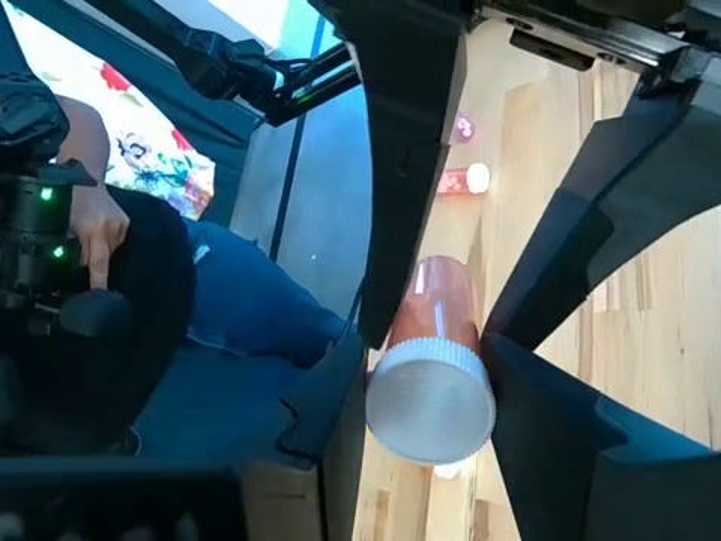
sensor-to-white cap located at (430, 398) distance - 92 mm
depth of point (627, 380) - 319 mm
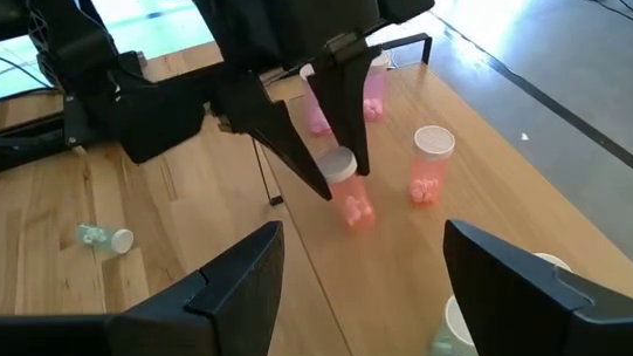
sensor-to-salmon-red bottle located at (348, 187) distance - 247 mm
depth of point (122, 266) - 439 mm
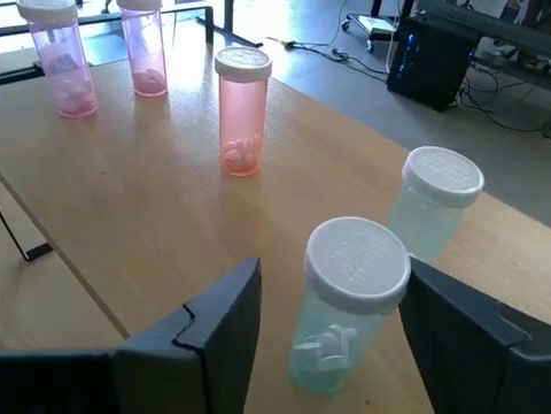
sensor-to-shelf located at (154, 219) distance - 177 mm
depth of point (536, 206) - 1814 mm
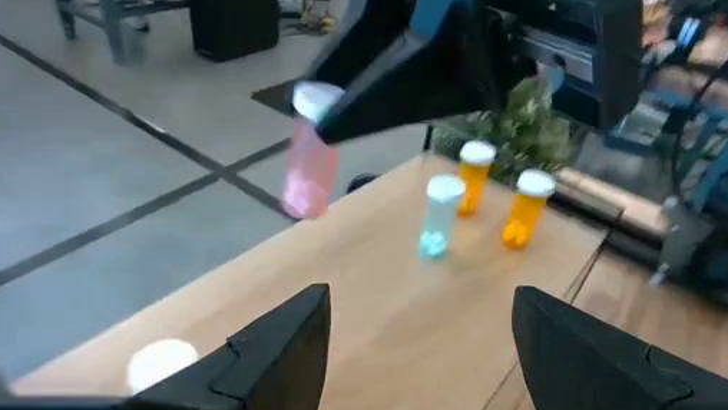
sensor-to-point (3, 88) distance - 2575 mm
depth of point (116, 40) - 2889 mm
